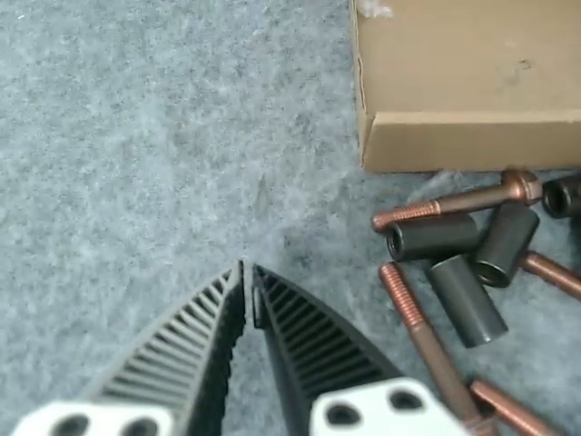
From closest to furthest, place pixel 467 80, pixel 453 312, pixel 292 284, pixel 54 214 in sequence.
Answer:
pixel 292 284
pixel 453 312
pixel 54 214
pixel 467 80

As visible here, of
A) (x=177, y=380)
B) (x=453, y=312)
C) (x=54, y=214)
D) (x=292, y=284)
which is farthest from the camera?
(x=54, y=214)

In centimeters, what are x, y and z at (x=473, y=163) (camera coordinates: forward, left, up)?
(18.8, -8.4, 2.5)

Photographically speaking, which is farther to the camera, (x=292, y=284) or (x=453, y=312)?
(x=453, y=312)

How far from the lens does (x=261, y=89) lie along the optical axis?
22.5 centimetres

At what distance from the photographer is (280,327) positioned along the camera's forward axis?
101mm

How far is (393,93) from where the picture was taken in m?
0.220

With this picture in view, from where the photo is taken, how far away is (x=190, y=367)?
0.086 metres

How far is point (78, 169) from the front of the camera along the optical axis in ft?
0.688

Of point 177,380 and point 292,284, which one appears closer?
point 177,380

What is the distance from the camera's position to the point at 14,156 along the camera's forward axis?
0.706ft

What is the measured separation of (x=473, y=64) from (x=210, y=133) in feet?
0.487

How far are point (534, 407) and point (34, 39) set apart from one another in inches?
12.71

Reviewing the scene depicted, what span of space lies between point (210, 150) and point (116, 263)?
71 millimetres

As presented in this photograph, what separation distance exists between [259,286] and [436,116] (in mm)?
100

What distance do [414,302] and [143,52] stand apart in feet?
0.666

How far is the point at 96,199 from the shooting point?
20.2 cm

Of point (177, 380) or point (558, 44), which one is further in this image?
point (558, 44)

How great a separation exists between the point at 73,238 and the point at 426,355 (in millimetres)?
164

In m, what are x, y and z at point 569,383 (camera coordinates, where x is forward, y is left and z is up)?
(0.159, -0.109, -0.064)

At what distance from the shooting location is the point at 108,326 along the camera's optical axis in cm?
17.6

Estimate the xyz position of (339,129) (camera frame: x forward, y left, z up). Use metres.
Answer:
(0.211, -0.026, 0.046)

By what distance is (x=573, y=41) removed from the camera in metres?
0.230
